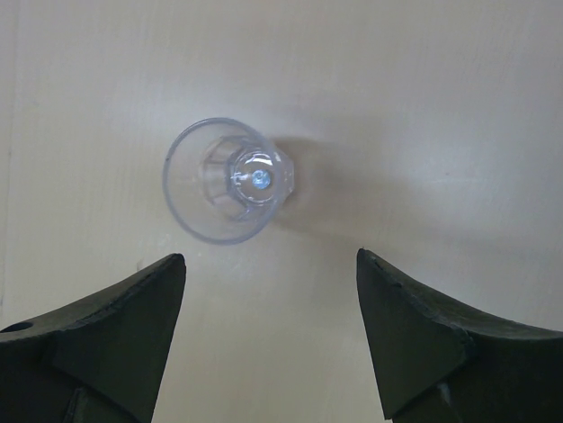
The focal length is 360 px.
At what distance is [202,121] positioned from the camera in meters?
0.250

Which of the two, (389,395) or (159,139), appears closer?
(389,395)

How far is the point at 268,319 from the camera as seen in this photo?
0.851 feet

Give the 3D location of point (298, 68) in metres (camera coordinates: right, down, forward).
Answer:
(0.011, -0.092, 0.229)

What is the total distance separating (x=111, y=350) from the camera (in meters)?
0.085

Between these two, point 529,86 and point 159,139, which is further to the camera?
point 159,139

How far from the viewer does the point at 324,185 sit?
0.773 feet

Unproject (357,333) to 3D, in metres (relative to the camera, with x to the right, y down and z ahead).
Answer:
(0.052, 0.084, 0.243)

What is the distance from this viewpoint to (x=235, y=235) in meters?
0.256

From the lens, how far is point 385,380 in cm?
10.9

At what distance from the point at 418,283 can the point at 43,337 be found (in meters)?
0.093

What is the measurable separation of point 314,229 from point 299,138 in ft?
0.201

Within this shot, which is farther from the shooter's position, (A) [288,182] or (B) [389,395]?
(A) [288,182]

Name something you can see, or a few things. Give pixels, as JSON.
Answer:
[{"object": "lone glass", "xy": [228, 179]}]

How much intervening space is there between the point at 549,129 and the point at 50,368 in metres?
0.247

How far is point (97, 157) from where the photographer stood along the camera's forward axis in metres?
0.277

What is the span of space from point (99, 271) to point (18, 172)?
0.362ft

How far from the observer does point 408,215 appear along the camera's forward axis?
224mm
